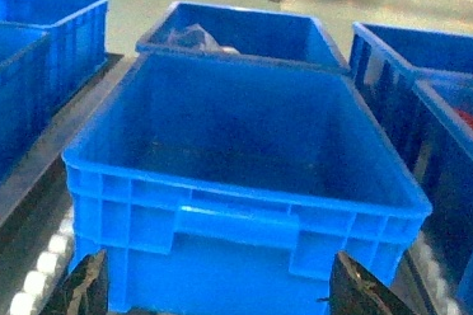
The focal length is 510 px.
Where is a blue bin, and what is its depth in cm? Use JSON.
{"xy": [221, 192], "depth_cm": 42.3}
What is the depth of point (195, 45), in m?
1.037
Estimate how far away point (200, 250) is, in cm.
46.3
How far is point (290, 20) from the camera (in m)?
1.215
